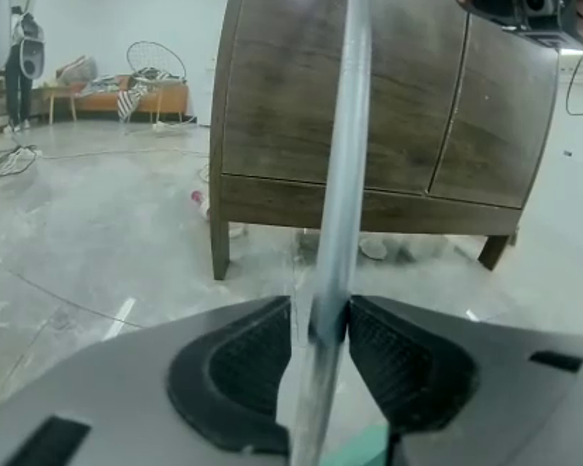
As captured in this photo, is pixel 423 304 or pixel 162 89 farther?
pixel 162 89

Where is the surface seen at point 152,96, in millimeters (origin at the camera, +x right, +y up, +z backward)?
(-1739, 1534, -2014)

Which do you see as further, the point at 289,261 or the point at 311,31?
the point at 289,261

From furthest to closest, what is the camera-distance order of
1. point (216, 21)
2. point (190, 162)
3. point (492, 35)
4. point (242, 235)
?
1. point (216, 21)
2. point (190, 162)
3. point (242, 235)
4. point (492, 35)

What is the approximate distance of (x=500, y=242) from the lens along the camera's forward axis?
458 mm

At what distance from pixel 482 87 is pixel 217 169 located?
1.629 ft

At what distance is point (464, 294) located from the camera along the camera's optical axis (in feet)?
1.39

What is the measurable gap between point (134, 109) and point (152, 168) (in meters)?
2.04

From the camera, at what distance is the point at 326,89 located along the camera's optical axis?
24.8 centimetres

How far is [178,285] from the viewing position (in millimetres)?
385

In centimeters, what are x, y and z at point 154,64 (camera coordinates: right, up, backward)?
(-211.0, 229.5, -222.5)

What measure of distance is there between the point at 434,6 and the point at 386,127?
232 millimetres

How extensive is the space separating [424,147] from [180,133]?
7.293 ft

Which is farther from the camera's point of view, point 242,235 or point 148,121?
point 148,121

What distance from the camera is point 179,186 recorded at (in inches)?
29.98

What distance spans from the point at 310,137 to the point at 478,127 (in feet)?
1.10

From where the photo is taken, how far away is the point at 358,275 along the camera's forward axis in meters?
0.47

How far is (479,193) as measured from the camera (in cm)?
35.1

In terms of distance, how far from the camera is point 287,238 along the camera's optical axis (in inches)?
22.49

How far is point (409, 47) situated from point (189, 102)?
3285mm

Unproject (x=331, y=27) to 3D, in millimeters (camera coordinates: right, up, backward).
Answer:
(46, 277, -199)

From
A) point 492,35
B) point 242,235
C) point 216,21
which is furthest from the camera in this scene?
point 216,21

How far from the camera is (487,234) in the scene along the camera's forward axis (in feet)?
1.35
